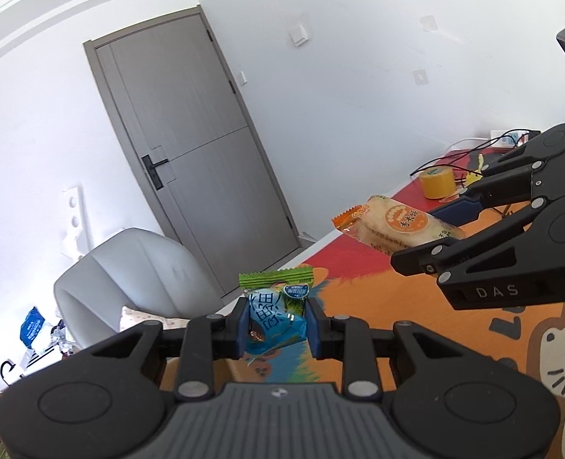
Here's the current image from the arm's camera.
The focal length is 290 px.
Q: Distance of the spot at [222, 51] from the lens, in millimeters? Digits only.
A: 1752
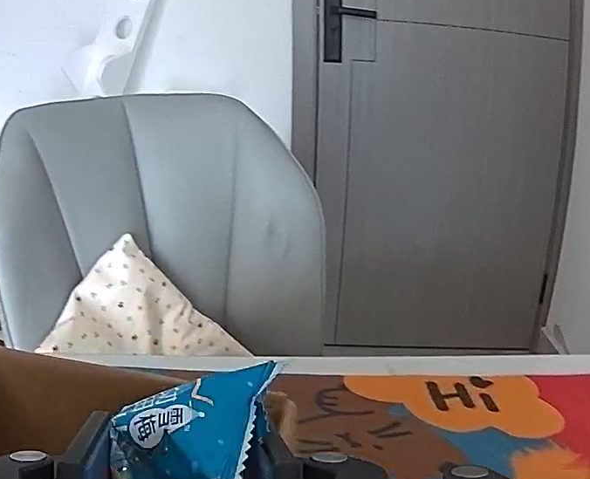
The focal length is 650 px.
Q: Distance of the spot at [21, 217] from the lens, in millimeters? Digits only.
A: 751
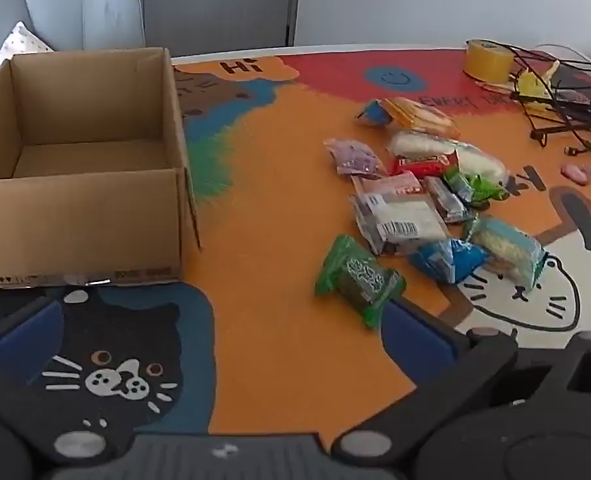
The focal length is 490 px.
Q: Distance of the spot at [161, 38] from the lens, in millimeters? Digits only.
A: 1993
